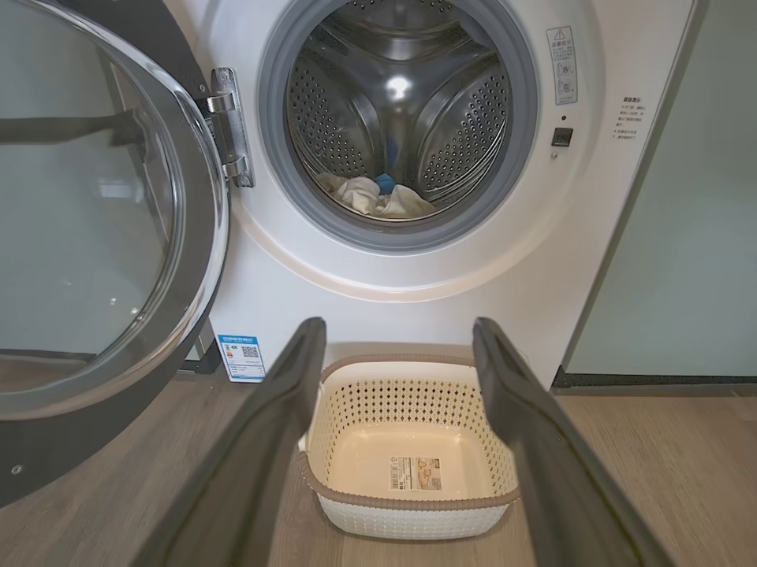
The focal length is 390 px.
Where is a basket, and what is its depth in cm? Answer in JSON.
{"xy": [405, 459], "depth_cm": 59.7}
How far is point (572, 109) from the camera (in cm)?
44.3
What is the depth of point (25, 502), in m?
0.529
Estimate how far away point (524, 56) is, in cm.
41.1
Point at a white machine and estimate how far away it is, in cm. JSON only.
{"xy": [496, 258], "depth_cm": 55.0}
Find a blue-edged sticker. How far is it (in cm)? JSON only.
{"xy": [240, 347], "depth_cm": 63.6}
